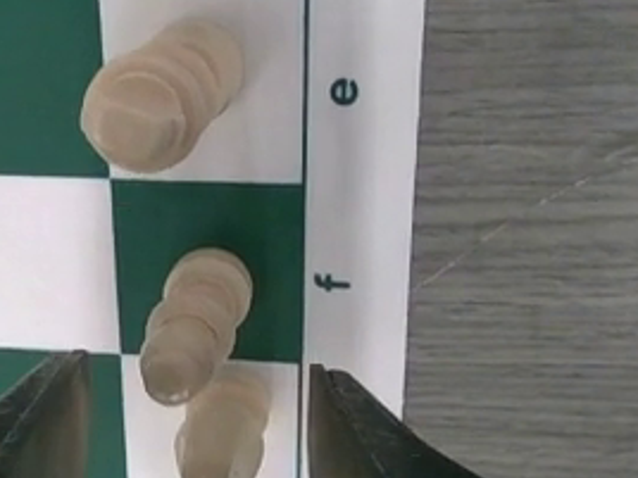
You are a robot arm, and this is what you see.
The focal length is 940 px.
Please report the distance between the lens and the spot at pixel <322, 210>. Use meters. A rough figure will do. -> 0.17 meters
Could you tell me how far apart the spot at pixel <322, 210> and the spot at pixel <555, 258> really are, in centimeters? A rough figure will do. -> 4 centimeters
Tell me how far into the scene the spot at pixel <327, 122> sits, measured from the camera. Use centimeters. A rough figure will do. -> 17 centimeters
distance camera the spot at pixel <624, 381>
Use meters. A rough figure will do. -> 0.18 meters
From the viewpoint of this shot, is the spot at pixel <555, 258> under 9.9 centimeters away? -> No
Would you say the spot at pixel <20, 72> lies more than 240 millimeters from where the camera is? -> No
